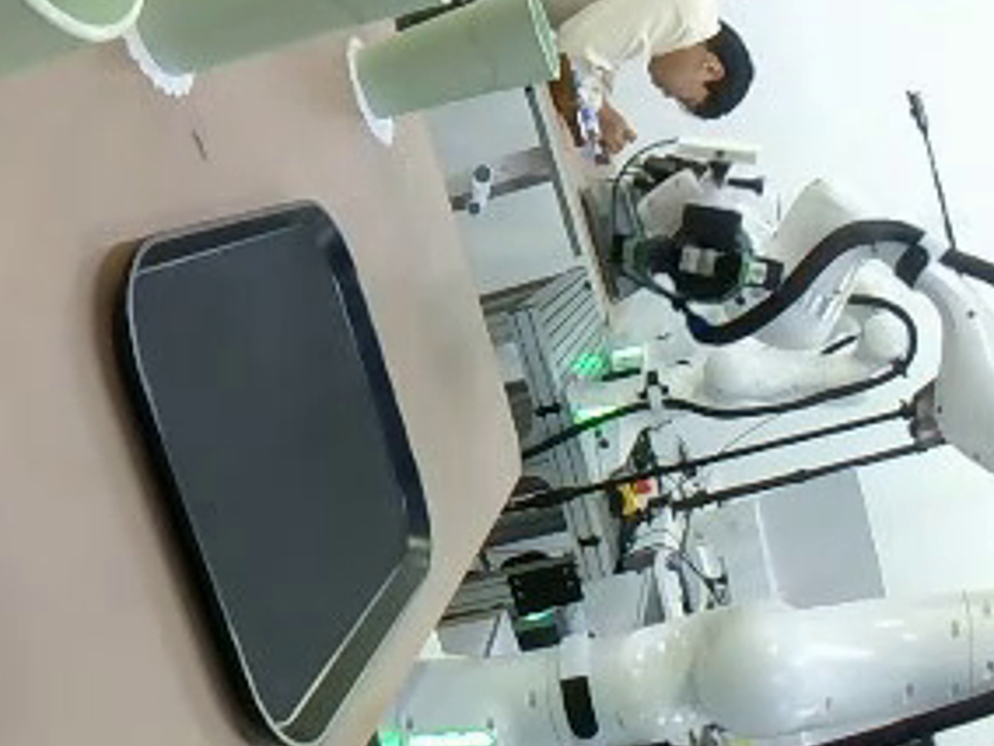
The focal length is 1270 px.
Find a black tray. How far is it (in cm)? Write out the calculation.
Position in the image: (250, 344)
Edges: (210, 225), (352, 683)
Size in the image = sqrt((352 - 210)^2 + (683 - 225)^2) = 480 px
True size: about 26.3 cm
Depth = focal length * true size / size in the image = 1270 * 26.3 / 480 = 69.6 cm
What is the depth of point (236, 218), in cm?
66.8
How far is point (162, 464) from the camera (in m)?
0.554
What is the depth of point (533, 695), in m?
1.147
